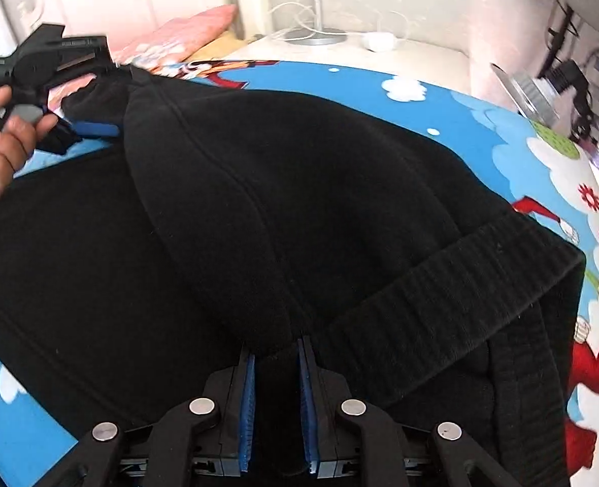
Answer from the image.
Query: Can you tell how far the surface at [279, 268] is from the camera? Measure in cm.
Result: 15.8 cm
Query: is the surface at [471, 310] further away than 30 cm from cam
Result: no
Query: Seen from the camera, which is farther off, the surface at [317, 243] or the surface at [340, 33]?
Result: the surface at [340, 33]
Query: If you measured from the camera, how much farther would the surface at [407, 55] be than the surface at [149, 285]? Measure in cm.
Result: 36.2 cm
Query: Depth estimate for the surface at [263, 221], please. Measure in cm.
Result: 16.6 cm
